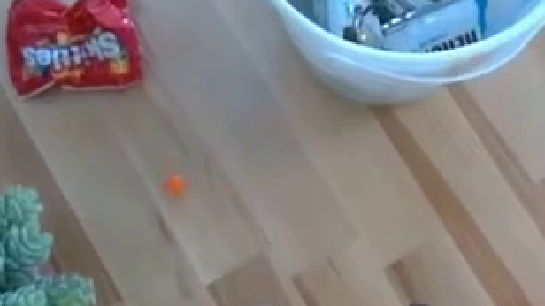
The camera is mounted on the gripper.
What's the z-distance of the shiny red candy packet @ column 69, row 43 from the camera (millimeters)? Depth: 327 millimeters.
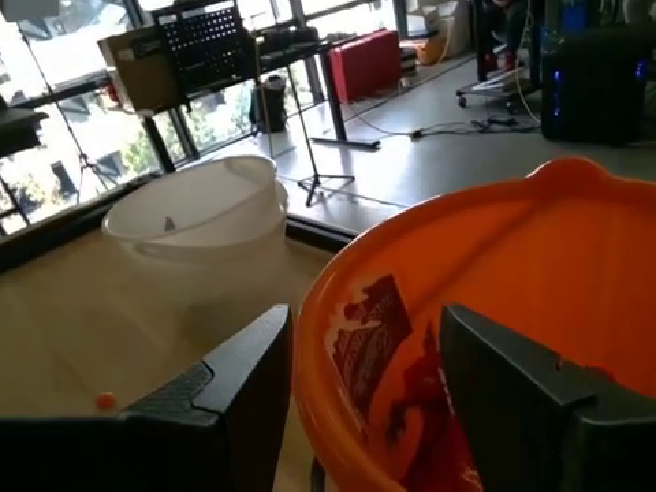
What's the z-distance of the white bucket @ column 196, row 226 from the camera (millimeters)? Depth: 308 millimeters.
